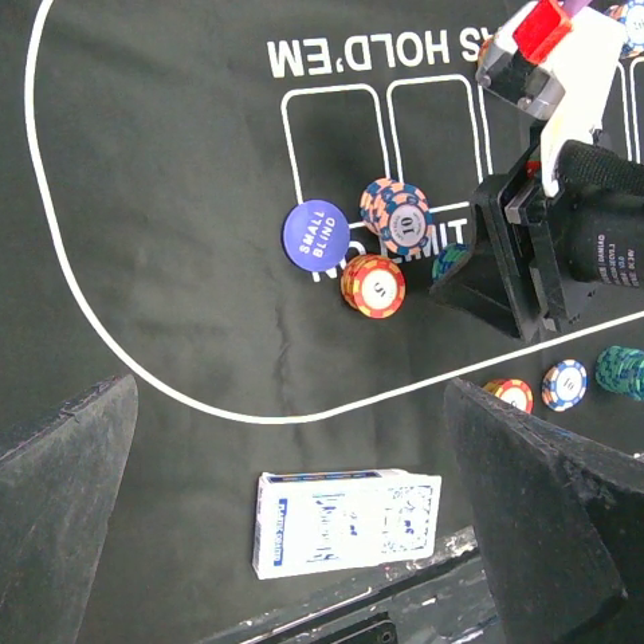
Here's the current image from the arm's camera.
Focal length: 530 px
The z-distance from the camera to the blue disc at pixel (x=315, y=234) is 35 centimeters.
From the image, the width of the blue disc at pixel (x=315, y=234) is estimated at 5 centimeters.
